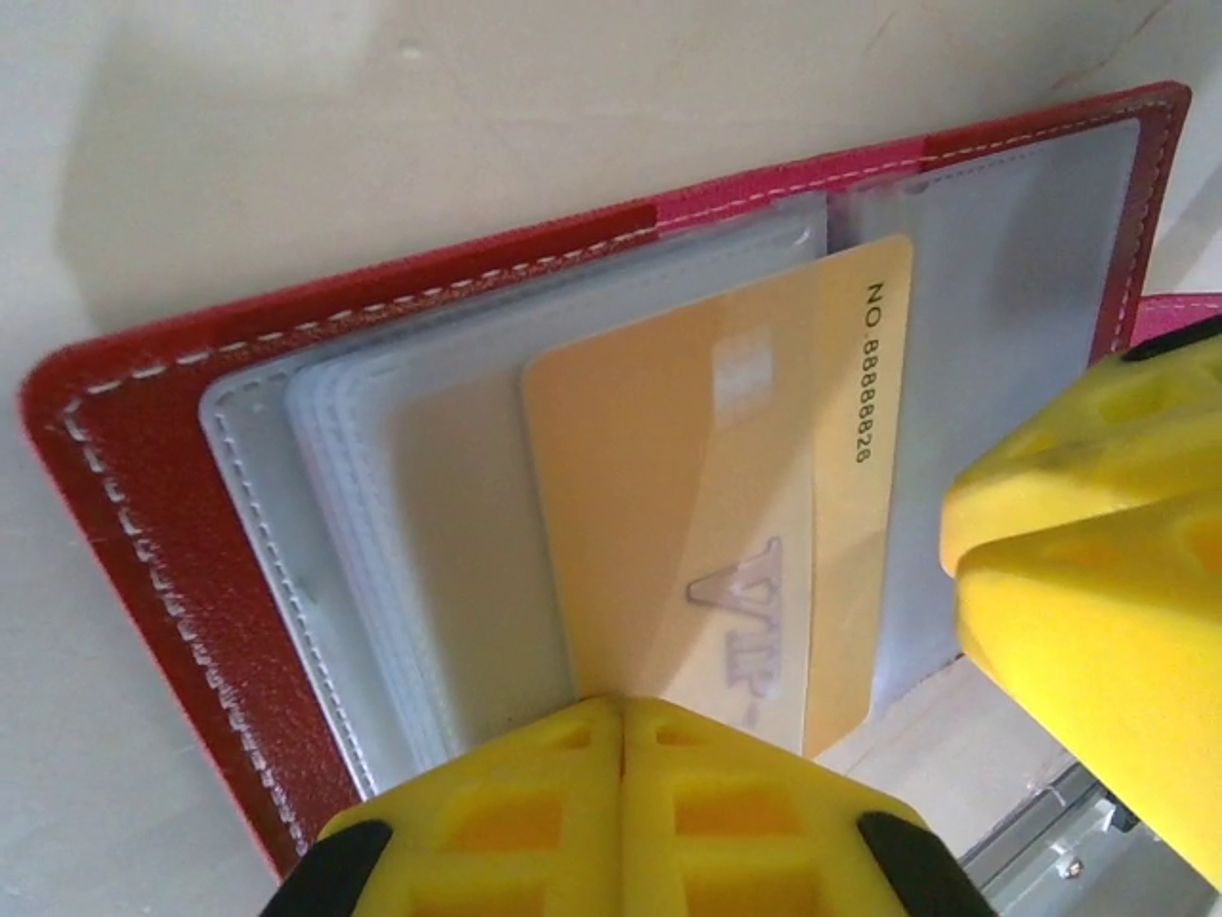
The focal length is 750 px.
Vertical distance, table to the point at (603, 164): 0.0 inches
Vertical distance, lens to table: 2.7 inches
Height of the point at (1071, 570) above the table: 1.6 inches
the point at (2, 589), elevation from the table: 0.0 inches
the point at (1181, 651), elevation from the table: 2.1 inches
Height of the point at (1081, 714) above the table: 1.8 inches
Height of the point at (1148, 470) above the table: 1.4 inches
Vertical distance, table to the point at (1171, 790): 2.2 inches
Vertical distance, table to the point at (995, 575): 1.3 inches
